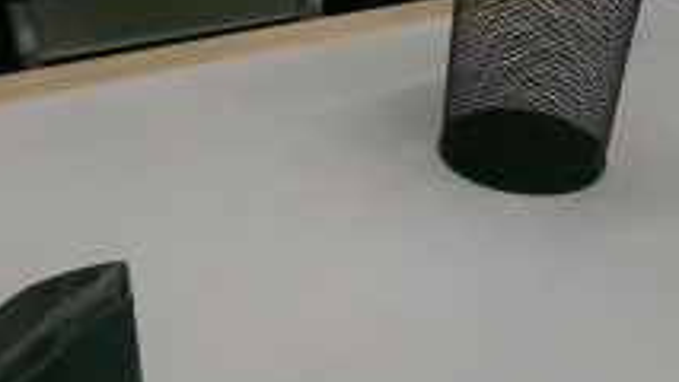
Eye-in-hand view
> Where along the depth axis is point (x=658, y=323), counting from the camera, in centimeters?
Point (x=658, y=323) sits about 23.4 cm away.
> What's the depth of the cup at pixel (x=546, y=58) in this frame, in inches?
I'd estimate 11.0 in.
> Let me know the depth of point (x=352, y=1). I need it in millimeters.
Depth: 2057 mm.
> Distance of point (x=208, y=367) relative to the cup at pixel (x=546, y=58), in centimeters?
About 17.7 cm.
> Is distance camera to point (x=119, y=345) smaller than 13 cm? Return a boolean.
True
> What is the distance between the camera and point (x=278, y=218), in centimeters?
Maybe 29.0 cm.
